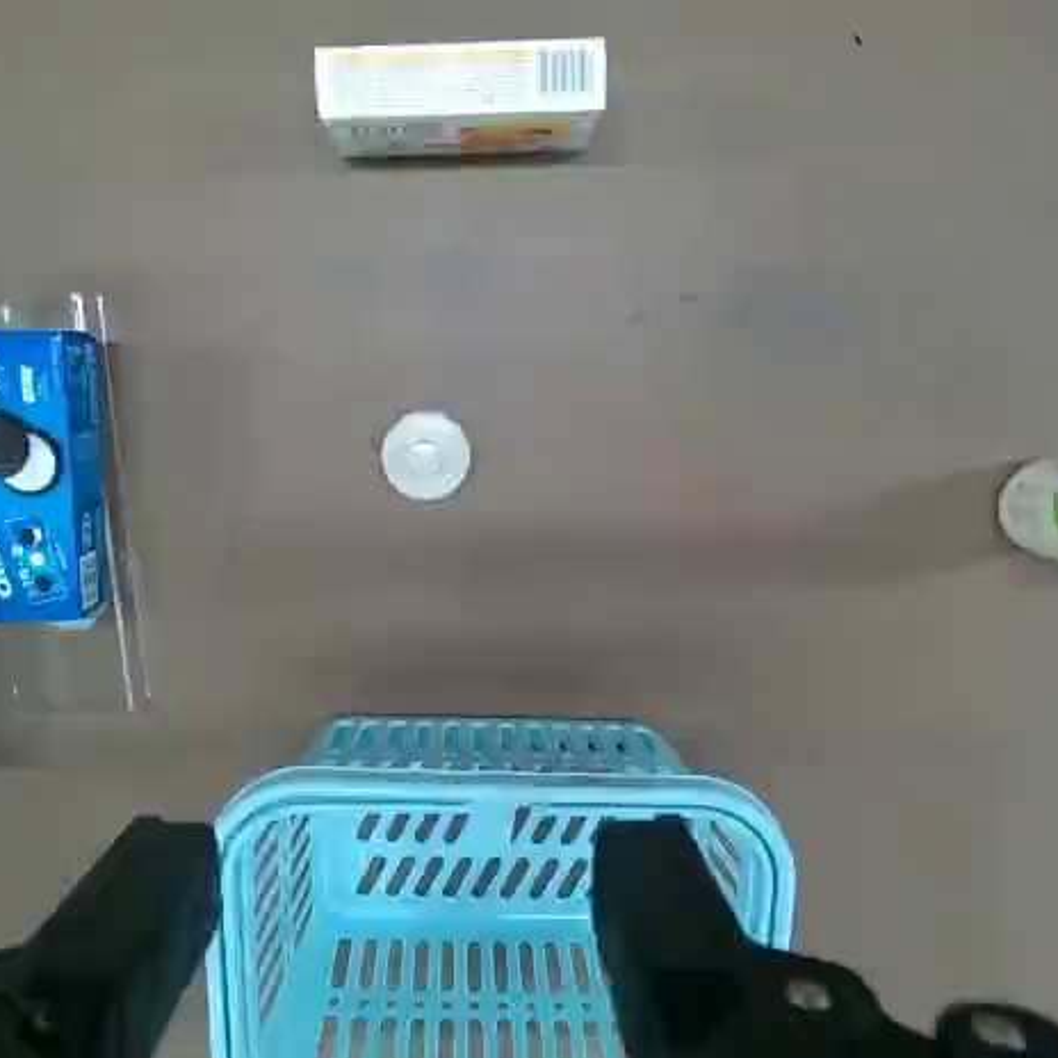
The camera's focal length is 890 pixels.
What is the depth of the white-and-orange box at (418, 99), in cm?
48.4
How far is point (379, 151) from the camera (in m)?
0.550
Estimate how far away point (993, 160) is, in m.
0.568
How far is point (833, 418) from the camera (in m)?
0.602
